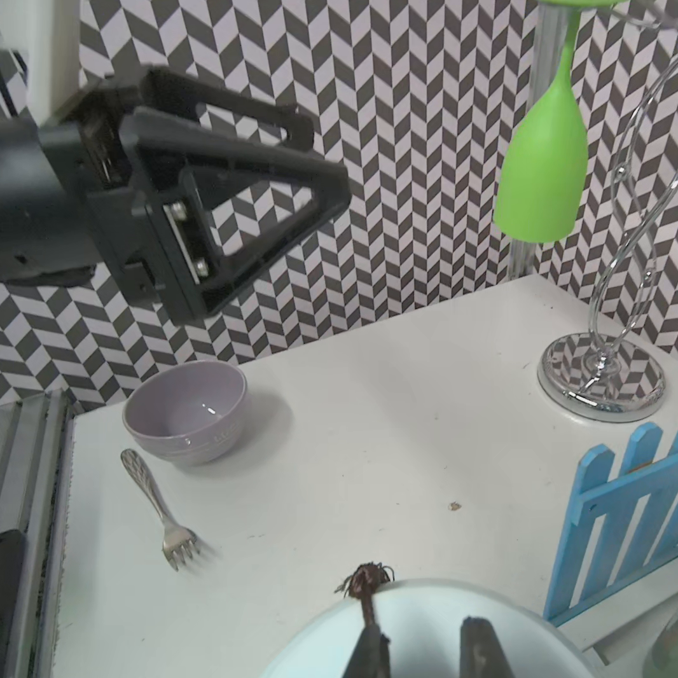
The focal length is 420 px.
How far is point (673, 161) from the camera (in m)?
0.487
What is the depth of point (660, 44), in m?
0.466
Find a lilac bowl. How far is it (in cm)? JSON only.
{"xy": [184, 412], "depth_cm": 47.0}
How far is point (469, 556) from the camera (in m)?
0.359
